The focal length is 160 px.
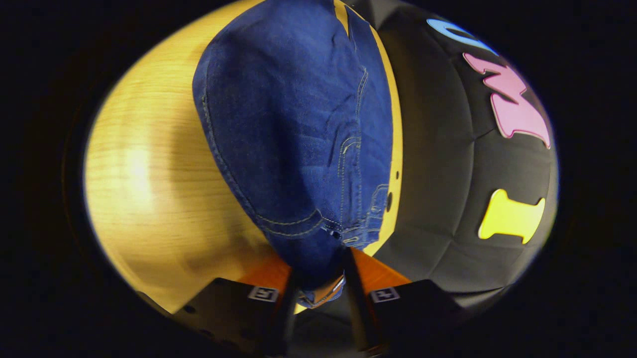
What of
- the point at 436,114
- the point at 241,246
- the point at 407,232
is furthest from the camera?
the point at 407,232

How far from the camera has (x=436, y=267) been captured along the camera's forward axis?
1.211 feet

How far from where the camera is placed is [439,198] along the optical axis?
37.8cm

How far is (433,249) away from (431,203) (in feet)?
0.61

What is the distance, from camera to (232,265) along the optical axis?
0.09m

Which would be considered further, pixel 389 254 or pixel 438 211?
pixel 389 254

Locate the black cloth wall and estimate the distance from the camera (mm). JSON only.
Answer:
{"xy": [448, 149], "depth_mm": 337}

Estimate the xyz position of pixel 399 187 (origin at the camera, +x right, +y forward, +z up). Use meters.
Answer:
(0.265, 0.478, -0.017)

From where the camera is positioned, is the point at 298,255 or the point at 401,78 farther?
the point at 401,78

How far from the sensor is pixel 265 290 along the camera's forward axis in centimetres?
5.9

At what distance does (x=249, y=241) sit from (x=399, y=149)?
0.47 m

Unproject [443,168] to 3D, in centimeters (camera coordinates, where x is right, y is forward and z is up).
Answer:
(36.1, 35.9, 4.9)

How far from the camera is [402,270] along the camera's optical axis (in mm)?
474

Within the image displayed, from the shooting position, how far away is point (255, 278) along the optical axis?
0.07 m

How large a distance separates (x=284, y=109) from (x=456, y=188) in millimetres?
484

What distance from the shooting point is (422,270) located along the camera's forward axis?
412 mm

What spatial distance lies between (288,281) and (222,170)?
0.275 ft

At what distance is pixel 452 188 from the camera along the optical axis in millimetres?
343

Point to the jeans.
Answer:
(298, 139)
